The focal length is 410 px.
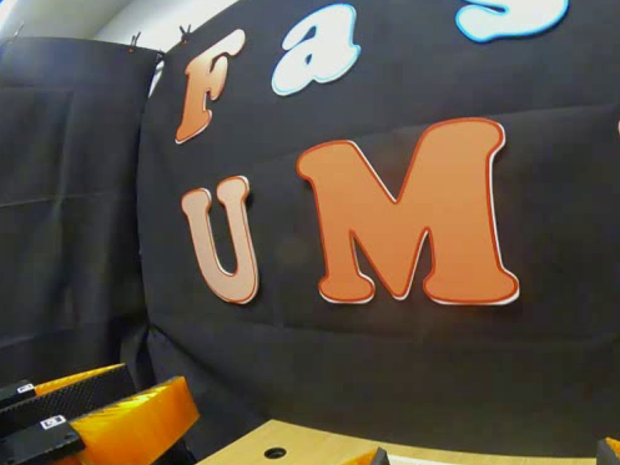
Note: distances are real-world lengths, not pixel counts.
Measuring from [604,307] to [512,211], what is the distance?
20.4 centimetres

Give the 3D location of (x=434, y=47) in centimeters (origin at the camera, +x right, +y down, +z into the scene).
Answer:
(16.3, -33.6, 55.6)

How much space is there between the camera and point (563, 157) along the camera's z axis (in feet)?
1.434

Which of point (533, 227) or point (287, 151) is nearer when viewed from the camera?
point (533, 227)

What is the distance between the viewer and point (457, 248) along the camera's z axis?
0.545 meters

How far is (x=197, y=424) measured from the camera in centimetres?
107.5

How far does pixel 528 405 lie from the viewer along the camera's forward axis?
517mm

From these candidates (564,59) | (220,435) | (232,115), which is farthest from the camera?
(220,435)

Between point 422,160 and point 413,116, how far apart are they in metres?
0.083

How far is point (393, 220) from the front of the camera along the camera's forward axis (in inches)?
23.82

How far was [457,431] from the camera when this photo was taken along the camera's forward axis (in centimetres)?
61.0

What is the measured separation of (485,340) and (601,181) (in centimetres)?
32.2

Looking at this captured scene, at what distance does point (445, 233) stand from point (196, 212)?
631 millimetres

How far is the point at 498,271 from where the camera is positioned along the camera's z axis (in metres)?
0.511

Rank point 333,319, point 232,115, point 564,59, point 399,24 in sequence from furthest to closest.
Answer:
point 232,115, point 333,319, point 399,24, point 564,59

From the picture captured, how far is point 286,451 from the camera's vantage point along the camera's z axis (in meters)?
0.776

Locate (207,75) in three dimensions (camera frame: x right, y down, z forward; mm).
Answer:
(-309, -456, 965)

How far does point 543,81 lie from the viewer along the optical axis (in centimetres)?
44.7

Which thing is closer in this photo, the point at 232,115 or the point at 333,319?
the point at 333,319

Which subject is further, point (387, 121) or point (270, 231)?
point (270, 231)

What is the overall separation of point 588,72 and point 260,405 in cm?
104.5

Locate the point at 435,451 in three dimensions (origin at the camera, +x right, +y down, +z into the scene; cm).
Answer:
(21.2, 48.7, 64.8)

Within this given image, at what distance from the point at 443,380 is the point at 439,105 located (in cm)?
50.6
